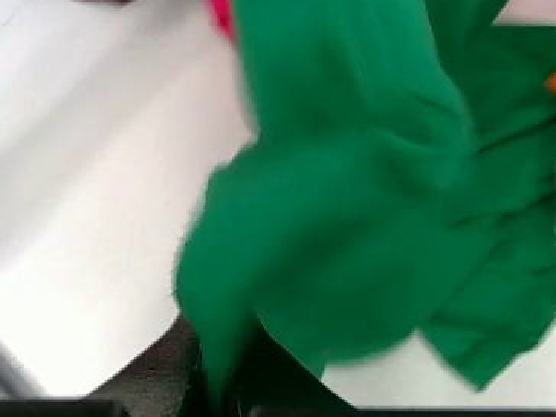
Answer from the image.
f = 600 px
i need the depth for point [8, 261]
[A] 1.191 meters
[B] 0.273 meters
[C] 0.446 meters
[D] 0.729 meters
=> C
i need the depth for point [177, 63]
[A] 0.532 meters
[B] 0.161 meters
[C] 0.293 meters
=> A
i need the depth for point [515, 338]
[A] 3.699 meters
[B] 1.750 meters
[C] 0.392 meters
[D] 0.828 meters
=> C
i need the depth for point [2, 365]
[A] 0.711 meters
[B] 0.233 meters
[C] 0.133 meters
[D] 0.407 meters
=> D
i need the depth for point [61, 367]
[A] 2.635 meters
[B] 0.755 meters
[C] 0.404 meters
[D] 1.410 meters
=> C
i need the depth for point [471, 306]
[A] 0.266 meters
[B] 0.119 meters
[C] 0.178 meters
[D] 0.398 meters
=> D
